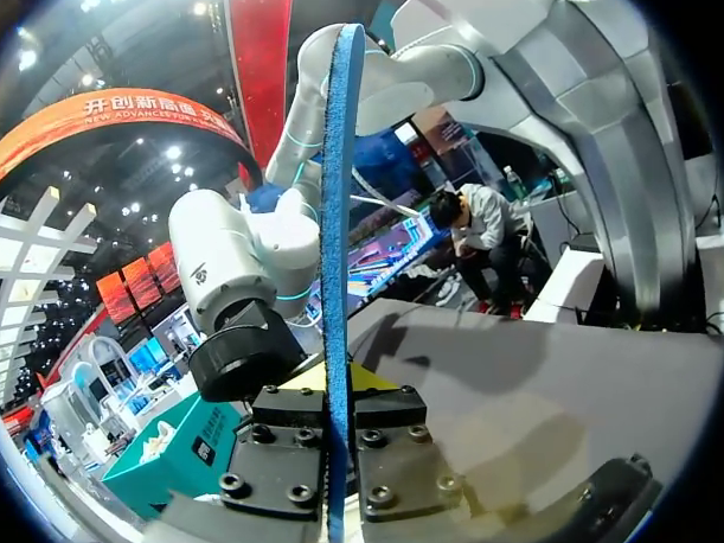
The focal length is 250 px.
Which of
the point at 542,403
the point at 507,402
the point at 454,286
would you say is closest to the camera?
the point at 542,403

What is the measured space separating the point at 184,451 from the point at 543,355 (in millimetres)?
593

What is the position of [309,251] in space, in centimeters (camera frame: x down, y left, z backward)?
(-2.5, 6.7, -32.1)

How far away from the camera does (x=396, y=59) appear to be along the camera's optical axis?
269mm

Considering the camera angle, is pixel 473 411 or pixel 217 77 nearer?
pixel 473 411

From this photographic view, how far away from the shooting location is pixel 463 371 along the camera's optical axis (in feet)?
1.090

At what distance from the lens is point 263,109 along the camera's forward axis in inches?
163.23

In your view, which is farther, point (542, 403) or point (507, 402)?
point (507, 402)

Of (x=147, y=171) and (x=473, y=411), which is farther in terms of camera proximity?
(x=147, y=171)

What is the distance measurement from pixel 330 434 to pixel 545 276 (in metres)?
1.961

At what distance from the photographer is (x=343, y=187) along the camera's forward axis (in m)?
0.069

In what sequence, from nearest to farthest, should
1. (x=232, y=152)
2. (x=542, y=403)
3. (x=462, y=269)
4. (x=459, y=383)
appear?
(x=542, y=403) < (x=459, y=383) < (x=462, y=269) < (x=232, y=152)

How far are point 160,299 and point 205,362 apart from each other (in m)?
6.930

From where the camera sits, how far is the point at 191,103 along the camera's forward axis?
2948 millimetres

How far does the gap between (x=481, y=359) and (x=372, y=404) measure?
0.321 m

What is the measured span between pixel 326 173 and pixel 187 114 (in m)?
4.877

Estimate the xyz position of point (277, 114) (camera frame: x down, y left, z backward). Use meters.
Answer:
(-3.448, 1.797, -4.493)

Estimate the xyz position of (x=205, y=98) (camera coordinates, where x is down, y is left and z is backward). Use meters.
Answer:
(-3.427, 3.025, -3.340)

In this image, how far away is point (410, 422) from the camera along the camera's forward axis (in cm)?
7.3

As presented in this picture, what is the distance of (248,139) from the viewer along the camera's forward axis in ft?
15.456

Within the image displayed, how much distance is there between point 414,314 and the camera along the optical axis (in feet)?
2.094

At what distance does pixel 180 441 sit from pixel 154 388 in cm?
534.4

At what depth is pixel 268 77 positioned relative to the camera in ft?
11.380
